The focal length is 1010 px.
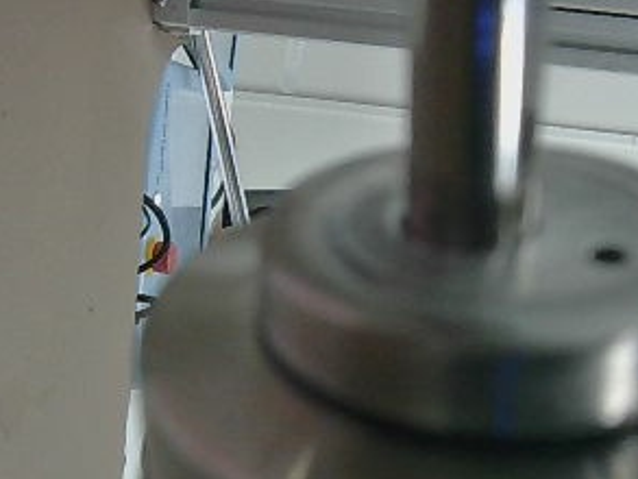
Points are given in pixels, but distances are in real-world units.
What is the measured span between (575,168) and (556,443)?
58mm

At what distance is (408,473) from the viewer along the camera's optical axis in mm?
114

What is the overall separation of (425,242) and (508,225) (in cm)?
1.1

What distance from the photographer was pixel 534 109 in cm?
13.0

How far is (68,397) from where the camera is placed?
529 mm

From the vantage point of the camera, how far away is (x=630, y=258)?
0.13 meters

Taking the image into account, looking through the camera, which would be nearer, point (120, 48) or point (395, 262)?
point (395, 262)

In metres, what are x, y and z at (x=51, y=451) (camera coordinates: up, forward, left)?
(-0.109, 0.517, 0.137)

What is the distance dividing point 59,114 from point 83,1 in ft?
0.19

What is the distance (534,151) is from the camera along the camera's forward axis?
0.443 feet

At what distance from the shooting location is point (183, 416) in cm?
12.7

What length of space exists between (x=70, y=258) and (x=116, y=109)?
0.09 m

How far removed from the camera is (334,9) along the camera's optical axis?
0.56 metres

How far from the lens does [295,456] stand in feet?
0.39

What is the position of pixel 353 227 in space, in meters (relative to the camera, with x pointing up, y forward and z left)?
(0.002, 0.139, -0.005)

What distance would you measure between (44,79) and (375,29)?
0.19 meters

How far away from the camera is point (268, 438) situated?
12.0cm

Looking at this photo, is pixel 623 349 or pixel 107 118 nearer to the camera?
pixel 623 349

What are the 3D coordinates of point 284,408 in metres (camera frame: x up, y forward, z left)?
(-0.021, 0.124, 0.004)

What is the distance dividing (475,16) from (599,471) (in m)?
0.06
